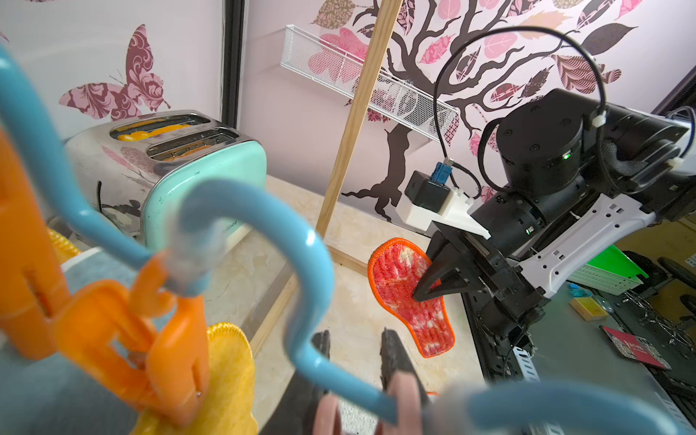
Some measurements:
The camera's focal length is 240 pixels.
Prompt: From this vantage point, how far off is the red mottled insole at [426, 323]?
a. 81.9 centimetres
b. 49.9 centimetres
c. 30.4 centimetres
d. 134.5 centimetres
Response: c

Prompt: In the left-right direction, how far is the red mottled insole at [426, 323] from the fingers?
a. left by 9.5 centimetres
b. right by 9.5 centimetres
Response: b

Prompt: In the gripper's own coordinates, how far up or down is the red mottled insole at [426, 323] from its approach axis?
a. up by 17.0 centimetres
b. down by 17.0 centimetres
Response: b

